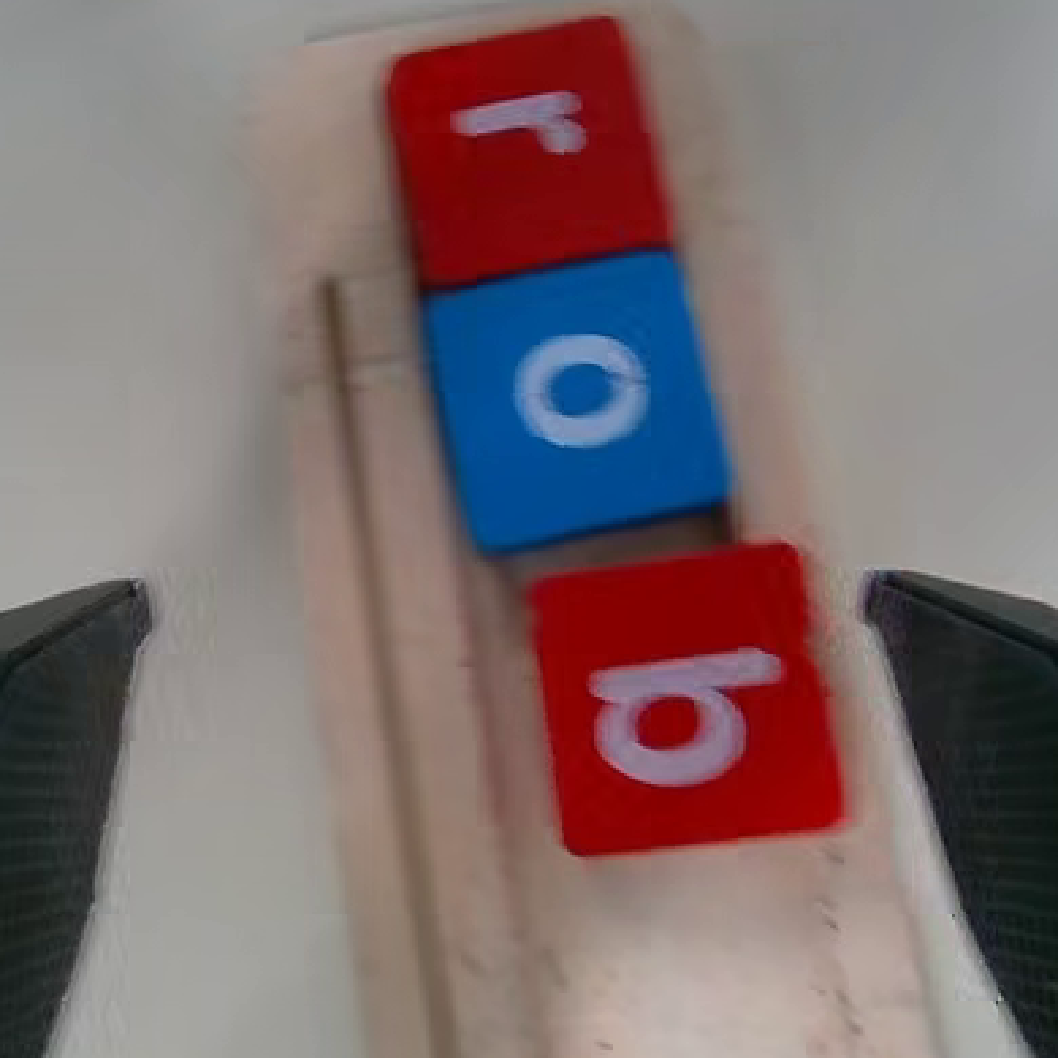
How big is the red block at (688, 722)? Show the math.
Real size ≈ 2.9 cm
Opposite edges: (665, 561), (706, 840)
Size in the image = √((706 − 665)² + (840 − 561)²) = 282 px
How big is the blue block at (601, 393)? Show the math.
Real size ≈ 3.3 cm
Opposite edges: (443, 429), (702, 371)
Size in the image = √((702 − 443)² + (429 − 371)²) = 265 px
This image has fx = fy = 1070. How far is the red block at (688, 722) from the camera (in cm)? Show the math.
Distance from the camera = focal length × real size / size in the image = 1070 × 2.9 / 282 = 11.0 cm
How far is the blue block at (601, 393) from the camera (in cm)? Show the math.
Distance from the camera = focal length × real size / size in the image = 1070 × 3.3 / 265 = 13.3 cm
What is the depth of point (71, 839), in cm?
8.2
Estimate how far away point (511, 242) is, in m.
0.140
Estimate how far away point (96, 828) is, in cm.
8.8
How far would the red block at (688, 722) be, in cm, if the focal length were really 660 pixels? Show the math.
Distance from the camera = focal length × real size / size in the image = 660 × 2.9 / 282 = 6.8 cm
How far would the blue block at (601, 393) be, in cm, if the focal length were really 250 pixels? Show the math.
Distance from the camera = focal length × real size / size in the image = 250 × 3.3 / 265 = 3.1 cm
